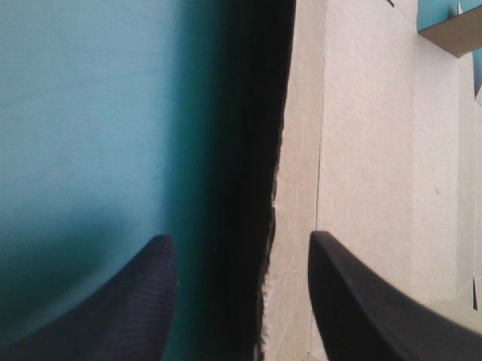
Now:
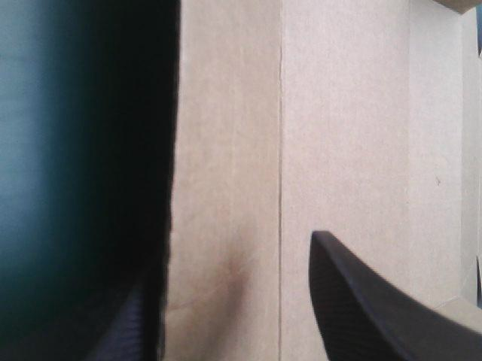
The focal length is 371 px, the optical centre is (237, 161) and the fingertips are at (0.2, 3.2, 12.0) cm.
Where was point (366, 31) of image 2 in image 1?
[382, 60]
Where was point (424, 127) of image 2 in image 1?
[426, 144]
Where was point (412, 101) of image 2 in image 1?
[416, 122]
